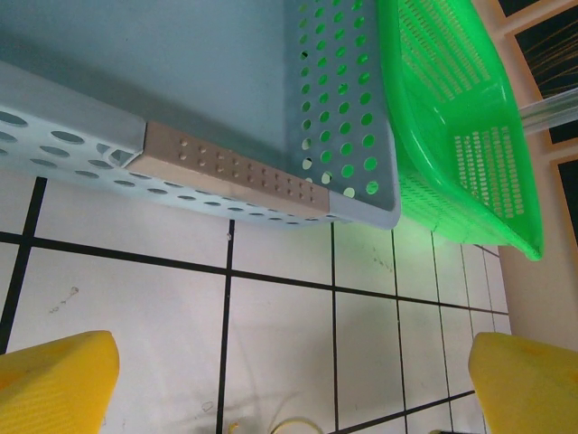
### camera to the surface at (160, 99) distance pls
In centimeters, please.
19.5 cm, roughly.

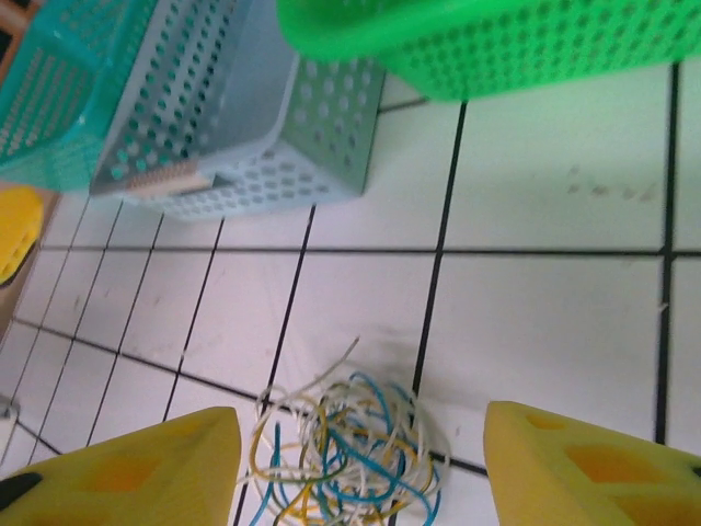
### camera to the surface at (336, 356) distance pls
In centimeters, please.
24.9 cm, roughly.

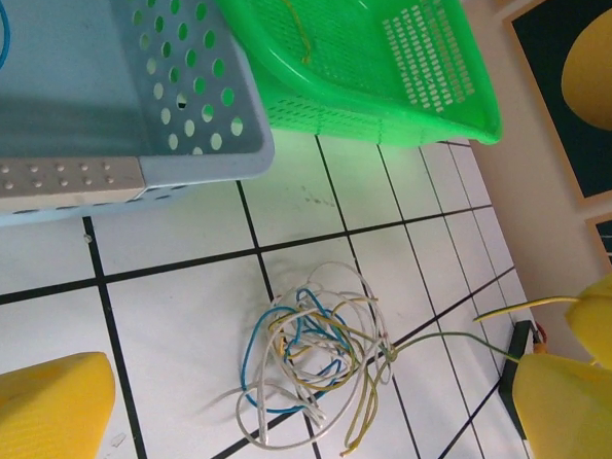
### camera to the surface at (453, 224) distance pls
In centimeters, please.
50.0 cm, roughly.

